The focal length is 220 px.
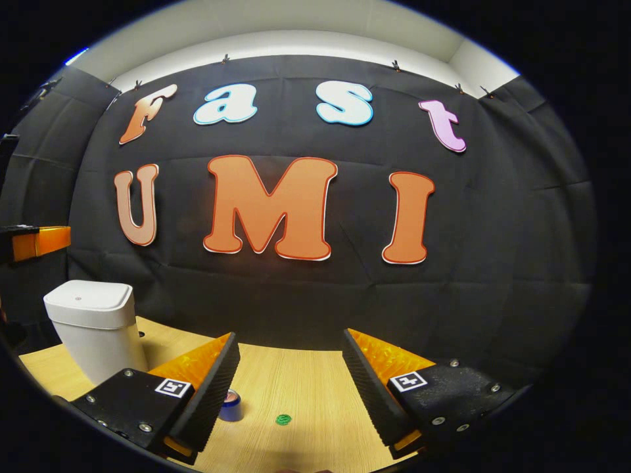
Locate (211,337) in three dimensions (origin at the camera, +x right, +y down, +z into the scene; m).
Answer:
(-0.341, 0.399, 0.580)

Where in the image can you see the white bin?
(91, 325)

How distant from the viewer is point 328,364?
0.526 metres

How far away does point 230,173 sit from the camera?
0.527 meters

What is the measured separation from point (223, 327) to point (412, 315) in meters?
0.610

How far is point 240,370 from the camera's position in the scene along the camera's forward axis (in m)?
0.443

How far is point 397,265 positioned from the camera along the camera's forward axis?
0.563 m

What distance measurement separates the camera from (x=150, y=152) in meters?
0.524

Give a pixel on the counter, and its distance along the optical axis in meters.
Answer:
(307, 387), 0.407 meters

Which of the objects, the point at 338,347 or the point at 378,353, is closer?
the point at 378,353

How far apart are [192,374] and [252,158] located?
580 millimetres

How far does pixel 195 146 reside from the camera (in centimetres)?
53.6

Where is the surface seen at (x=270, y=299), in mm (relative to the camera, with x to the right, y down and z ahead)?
(-123, 202, 561)

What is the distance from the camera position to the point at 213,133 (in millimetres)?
541

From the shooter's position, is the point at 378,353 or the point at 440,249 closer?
the point at 378,353

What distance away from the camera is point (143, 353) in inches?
11.74

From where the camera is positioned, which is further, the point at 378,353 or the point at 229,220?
the point at 229,220

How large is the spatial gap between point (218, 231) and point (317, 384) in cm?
54.6

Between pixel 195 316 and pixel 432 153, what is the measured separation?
3.241 feet
